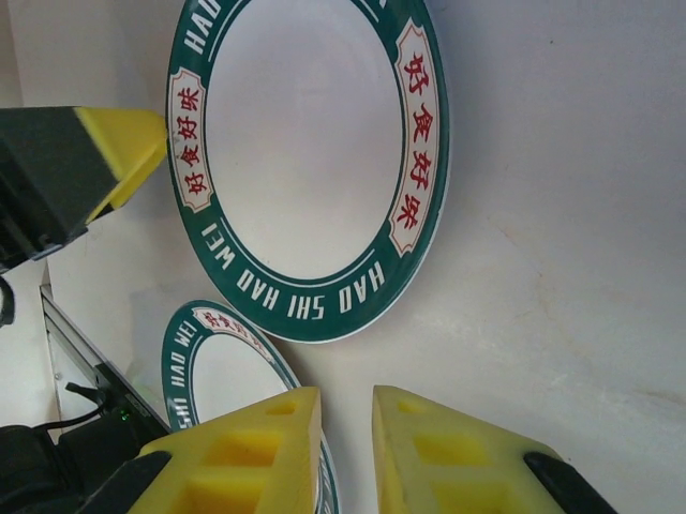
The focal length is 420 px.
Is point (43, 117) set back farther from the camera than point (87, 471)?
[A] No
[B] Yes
A
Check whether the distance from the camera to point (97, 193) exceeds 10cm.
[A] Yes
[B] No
A
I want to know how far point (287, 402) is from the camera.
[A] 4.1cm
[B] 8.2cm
B
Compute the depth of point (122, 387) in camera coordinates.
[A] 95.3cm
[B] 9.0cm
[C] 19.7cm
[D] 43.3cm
D
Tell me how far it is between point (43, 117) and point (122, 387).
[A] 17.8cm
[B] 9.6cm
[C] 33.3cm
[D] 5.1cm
C
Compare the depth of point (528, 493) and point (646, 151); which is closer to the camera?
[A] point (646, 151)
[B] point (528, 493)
B
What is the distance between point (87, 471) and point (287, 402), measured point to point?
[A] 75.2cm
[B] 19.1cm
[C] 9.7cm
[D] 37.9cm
D
